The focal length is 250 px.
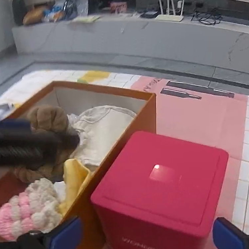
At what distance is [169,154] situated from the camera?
25.9cm

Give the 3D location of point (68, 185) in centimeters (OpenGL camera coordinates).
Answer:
(-7.0, -7.3, -29.2)

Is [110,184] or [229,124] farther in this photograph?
[229,124]

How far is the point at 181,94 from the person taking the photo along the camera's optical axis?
57.3cm

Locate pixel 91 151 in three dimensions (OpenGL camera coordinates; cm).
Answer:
(-4.6, -3.6, -33.9)

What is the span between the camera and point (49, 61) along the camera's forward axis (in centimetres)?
202.2

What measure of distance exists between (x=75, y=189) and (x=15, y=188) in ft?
0.415

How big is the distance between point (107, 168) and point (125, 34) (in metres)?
1.684

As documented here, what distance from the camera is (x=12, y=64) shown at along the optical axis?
2.149 meters

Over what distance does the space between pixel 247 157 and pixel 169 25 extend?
4.662 ft

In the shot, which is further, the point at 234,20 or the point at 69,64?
the point at 69,64

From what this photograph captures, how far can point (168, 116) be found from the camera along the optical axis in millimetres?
509

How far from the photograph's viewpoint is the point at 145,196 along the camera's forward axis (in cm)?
21.8

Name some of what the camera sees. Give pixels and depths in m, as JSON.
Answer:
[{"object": "long grey console", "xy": [185, 37], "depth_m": 1.602}, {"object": "white router", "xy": [169, 18], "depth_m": 1.634}]

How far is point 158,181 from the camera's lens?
0.230 m

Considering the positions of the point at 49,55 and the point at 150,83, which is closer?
the point at 150,83

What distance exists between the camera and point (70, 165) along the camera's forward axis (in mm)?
300

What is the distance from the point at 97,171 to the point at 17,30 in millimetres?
2445
